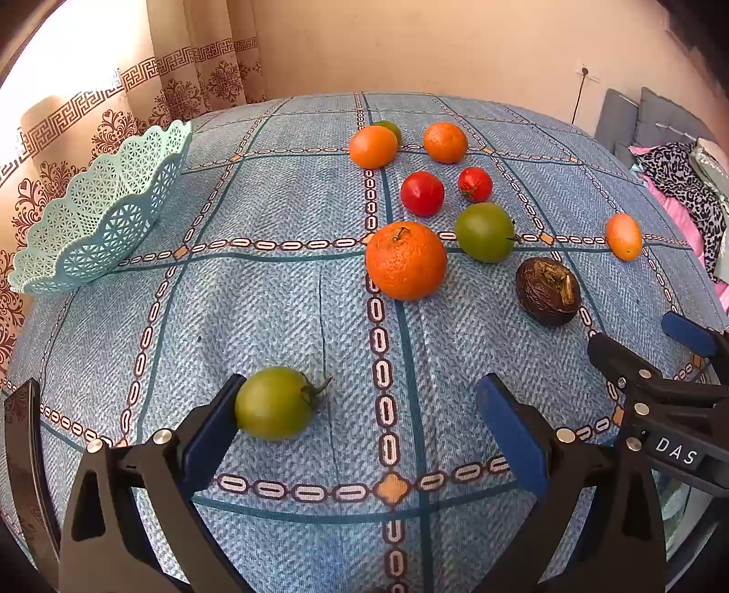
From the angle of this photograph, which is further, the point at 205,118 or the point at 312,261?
the point at 205,118

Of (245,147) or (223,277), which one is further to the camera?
(245,147)

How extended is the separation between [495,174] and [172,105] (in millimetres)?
712

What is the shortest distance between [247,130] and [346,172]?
16.9cm

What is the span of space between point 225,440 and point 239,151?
268 millimetres

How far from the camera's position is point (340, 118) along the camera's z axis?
284 millimetres

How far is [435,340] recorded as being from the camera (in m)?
0.124

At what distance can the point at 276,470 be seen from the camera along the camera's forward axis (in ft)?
0.300

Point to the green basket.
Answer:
[100, 215]

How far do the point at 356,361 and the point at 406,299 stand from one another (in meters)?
0.036

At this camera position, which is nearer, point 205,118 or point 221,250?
point 221,250

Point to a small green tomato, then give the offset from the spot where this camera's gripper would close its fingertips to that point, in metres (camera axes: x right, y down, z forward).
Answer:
[274, 403], offset (-0.029, 0.001, -0.041)

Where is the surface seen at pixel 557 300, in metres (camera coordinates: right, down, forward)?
(0.096, 0.001, 0.113)

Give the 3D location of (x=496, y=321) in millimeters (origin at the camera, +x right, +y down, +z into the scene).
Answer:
(67, 11, 127)

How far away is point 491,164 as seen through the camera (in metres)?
0.220

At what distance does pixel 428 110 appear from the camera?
320 mm

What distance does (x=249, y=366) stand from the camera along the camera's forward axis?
0.118m

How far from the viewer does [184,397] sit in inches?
4.10

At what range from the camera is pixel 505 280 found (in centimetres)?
14.3
